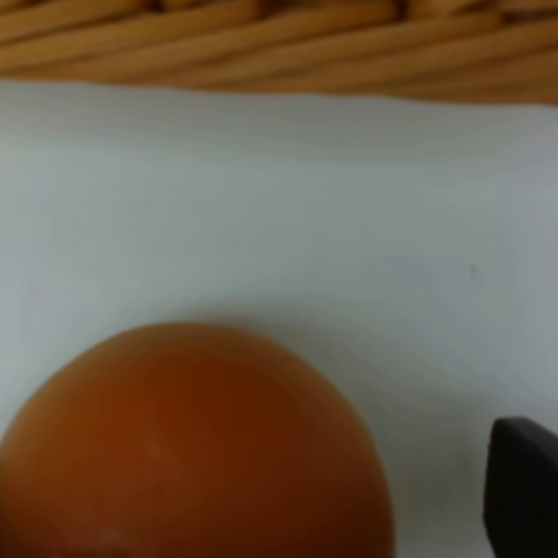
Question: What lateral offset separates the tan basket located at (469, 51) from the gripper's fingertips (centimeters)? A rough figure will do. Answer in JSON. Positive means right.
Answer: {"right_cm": 3}

